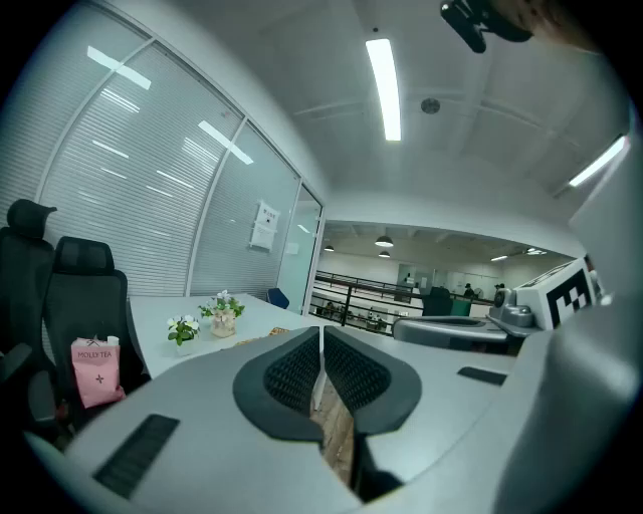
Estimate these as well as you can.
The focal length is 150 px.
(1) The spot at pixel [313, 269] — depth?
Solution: About 2.79 meters from the camera.
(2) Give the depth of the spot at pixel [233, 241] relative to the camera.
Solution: 1.26 meters, roughly.
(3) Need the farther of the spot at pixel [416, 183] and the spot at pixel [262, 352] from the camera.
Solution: The spot at pixel [416, 183] sits farther back.
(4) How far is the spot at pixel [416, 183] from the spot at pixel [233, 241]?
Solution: 2.94 meters or so.
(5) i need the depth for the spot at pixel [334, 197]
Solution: 2.98 meters, roughly.
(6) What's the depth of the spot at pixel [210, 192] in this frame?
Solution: Around 0.97 meters.
